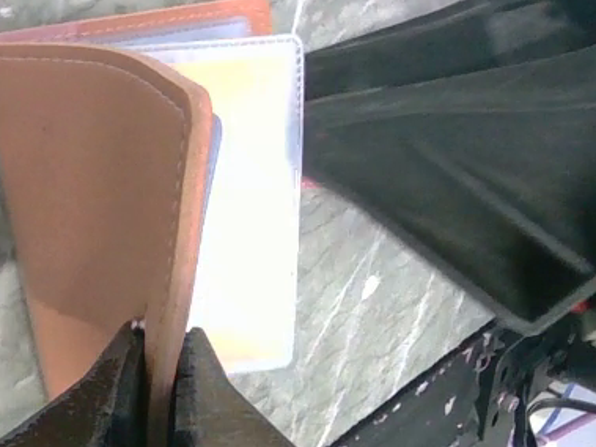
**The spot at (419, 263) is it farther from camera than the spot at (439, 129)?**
yep

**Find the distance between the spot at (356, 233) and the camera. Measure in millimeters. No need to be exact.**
264 millimeters

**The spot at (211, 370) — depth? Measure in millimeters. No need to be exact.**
111 millimeters

